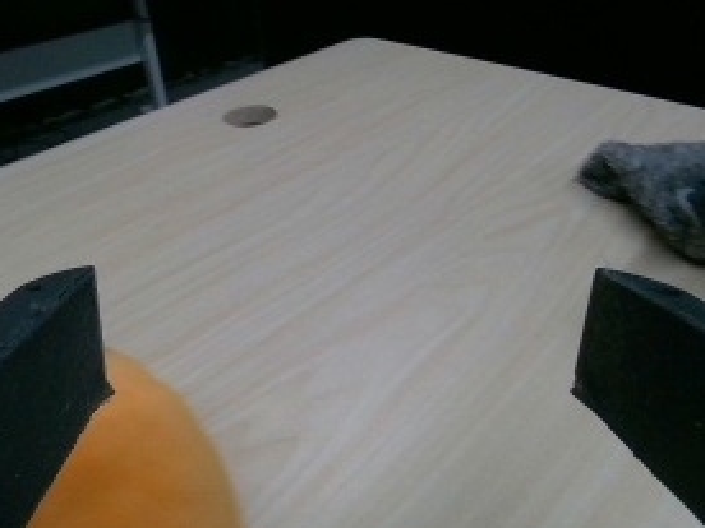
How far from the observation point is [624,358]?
0.094 meters

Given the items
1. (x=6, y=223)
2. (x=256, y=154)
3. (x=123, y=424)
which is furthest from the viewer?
(x=256, y=154)

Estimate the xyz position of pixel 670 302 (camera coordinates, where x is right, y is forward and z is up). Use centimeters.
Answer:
(4.6, 8.6, -0.5)

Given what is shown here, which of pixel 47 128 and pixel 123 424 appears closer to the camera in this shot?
pixel 123 424

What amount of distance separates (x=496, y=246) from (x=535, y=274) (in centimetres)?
3.0

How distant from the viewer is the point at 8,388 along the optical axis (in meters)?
0.064

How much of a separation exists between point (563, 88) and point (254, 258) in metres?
0.358

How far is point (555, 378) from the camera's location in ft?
0.854

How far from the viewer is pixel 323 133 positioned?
0.465 metres

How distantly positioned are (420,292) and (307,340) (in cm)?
6.9

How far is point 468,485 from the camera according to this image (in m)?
0.218

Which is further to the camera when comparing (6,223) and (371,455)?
(6,223)

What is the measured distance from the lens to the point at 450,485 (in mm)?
218

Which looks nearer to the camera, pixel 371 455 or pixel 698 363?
pixel 698 363

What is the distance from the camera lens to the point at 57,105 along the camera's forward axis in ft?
6.728

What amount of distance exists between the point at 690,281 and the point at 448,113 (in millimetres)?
247

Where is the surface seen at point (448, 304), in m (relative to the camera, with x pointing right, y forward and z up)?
(0.049, 0.299, -0.021)

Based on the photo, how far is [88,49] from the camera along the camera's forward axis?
73.38 inches

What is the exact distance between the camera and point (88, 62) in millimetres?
1888

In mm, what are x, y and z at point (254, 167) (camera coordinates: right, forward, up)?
(-76, 422, 75)

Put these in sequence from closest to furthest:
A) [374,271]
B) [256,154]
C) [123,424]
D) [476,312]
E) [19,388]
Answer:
[19,388] < [123,424] < [476,312] < [374,271] < [256,154]

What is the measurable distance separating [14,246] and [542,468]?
1.086 feet

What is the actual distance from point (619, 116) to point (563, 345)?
0.285 m
